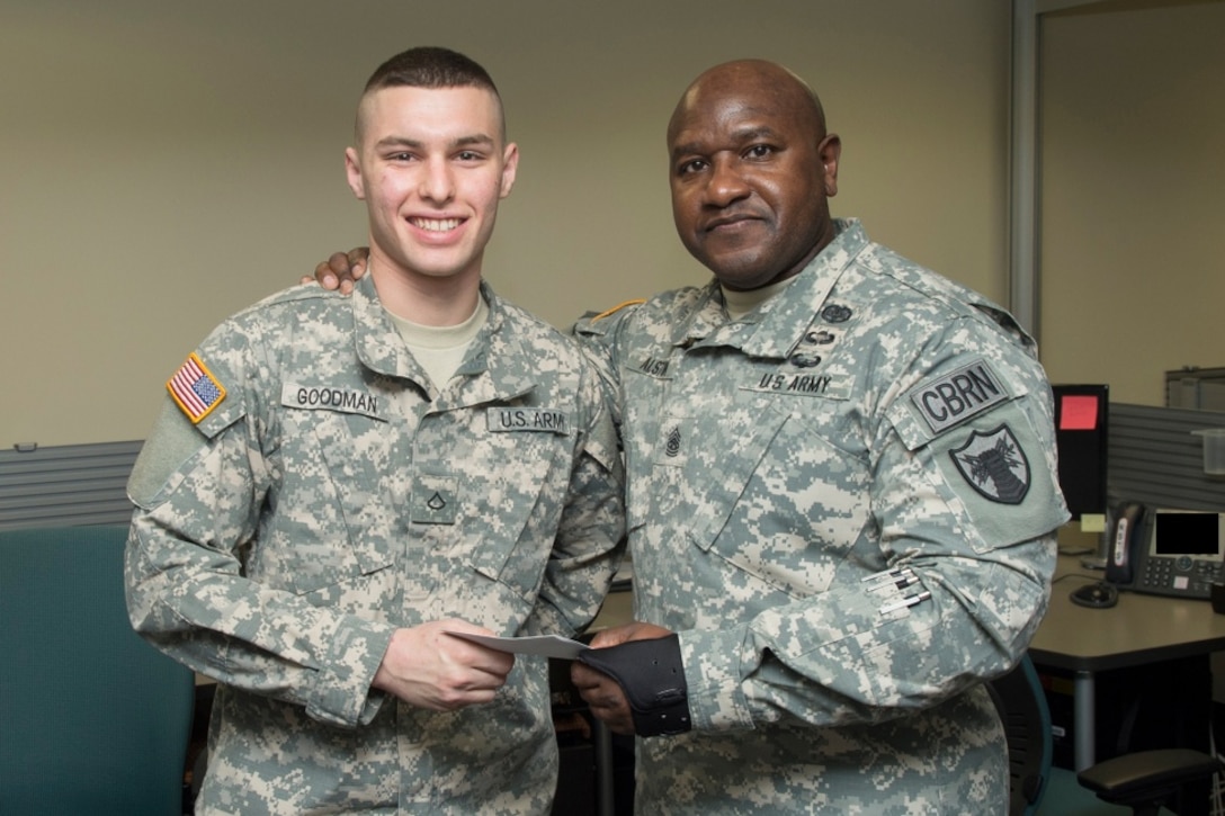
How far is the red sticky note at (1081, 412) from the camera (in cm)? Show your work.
Opposite edges: (1060, 412), (1098, 412)
Physical size ≈ 10.0 cm
Apparent size = 1098 − 1060 = 38 px
Focal length ≈ 1360 px
Depth = focal length × physical size / apparent size = 1360 × 10.0 / 38 = 357.9 cm
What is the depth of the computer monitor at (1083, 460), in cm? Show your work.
Opposite edges: (1078, 384), (1078, 520)
Physical size ≈ 35.8 cm
Apparent size = 520 − 384 = 136 px
Depth = focal length × physical size / apparent size = 1360 × 35.8 / 136 = 358.0 cm
